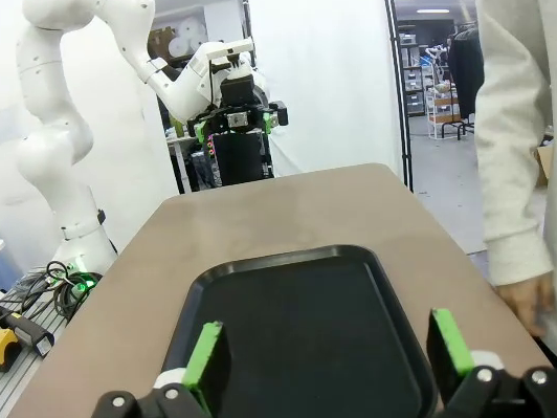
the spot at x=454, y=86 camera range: 4.49 m
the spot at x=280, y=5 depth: 2.23 m
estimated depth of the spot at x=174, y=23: 5.28 m
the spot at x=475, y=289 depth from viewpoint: 0.41 m
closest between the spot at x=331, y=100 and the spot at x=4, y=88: The spot at x=4, y=88
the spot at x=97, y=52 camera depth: 1.61 m
